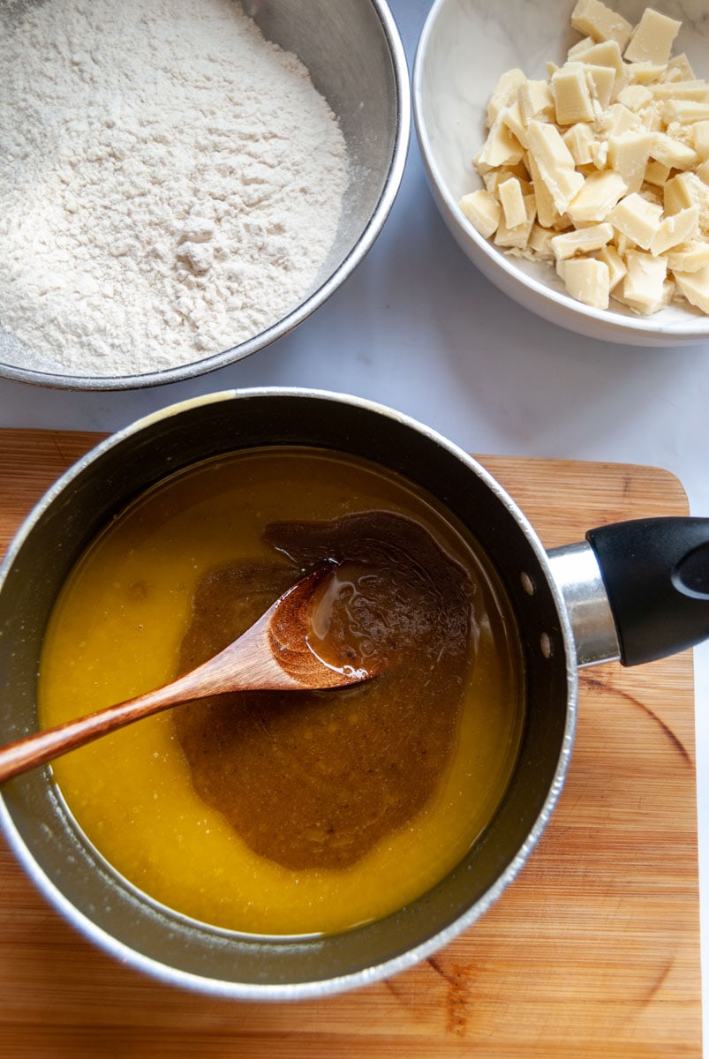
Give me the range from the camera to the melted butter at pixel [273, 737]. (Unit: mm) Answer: 443 mm
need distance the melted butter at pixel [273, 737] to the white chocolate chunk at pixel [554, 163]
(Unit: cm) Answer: 20.5 cm
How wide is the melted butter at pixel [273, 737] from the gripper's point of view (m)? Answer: 0.153 m
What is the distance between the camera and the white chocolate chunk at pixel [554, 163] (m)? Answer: 0.450 m
